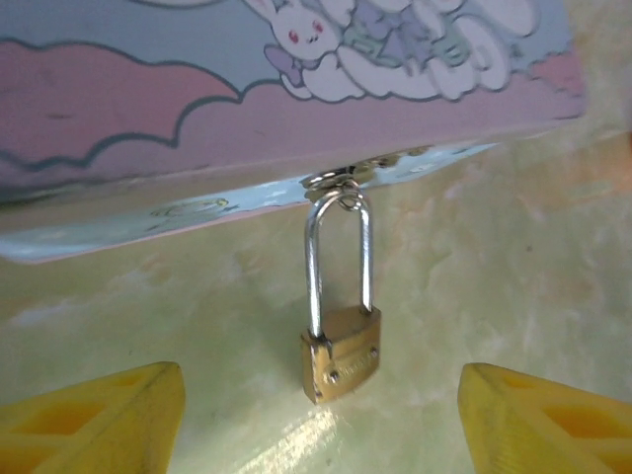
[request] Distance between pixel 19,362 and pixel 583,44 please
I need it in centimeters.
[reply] 41.4 centimeters
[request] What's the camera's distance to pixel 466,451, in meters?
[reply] 0.173 meters
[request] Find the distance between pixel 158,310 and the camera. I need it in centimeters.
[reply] 11.8 centimeters
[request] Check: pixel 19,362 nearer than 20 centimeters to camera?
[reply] yes
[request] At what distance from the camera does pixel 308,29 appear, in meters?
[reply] 0.071 meters
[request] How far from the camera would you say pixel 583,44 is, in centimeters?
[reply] 31.6 centimeters
